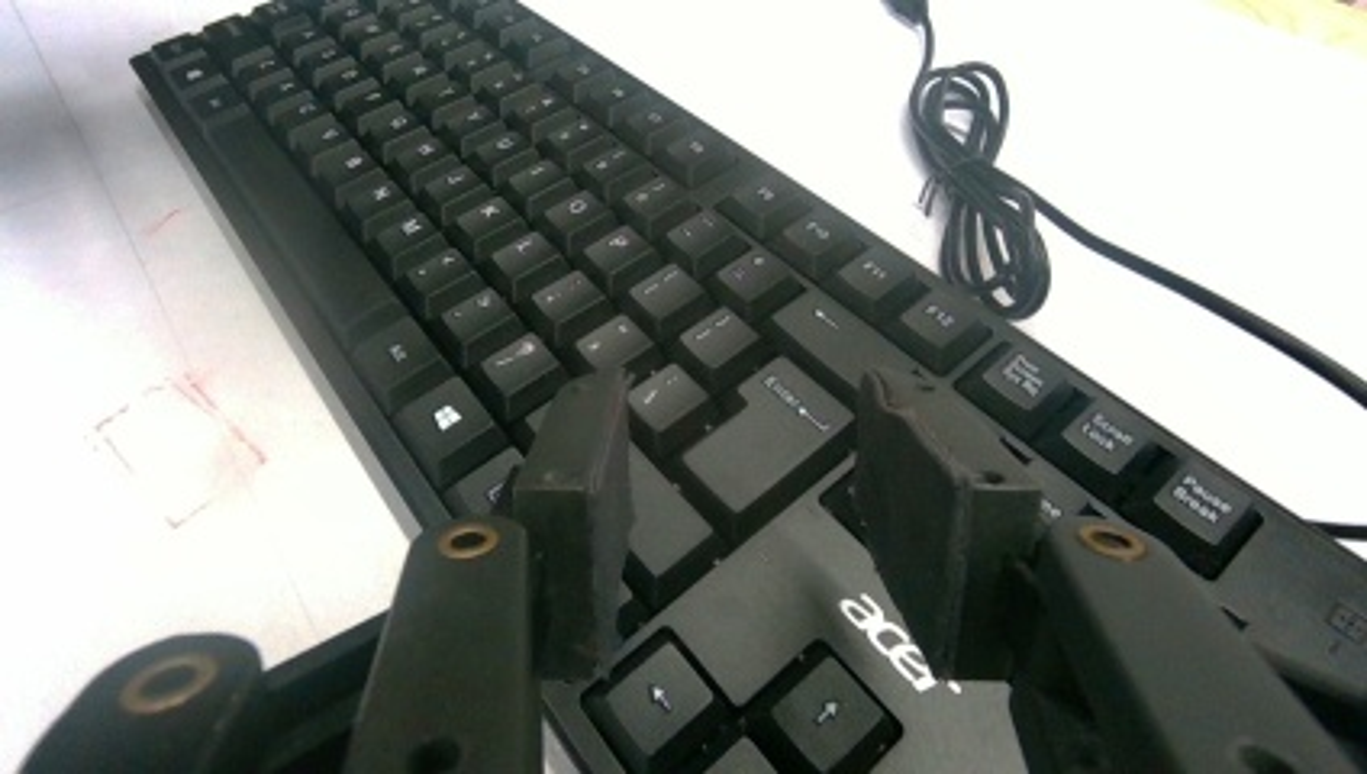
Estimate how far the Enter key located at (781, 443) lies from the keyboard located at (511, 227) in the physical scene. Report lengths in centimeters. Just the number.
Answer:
9.4
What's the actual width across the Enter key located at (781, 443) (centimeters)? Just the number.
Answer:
2.0
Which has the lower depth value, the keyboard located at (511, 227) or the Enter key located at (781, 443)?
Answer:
Enter key
